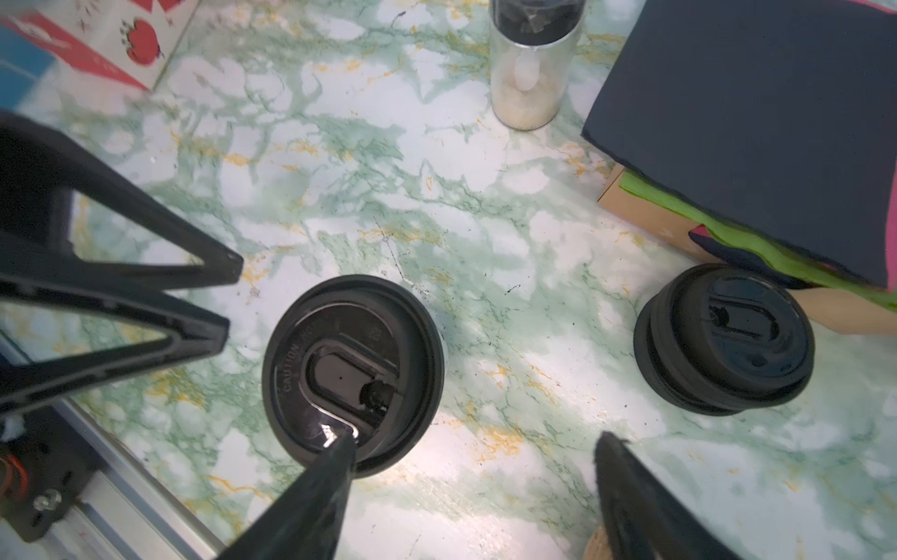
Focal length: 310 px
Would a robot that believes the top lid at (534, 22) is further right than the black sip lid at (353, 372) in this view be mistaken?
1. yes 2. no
2
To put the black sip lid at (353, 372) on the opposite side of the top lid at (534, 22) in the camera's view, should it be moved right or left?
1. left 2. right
2
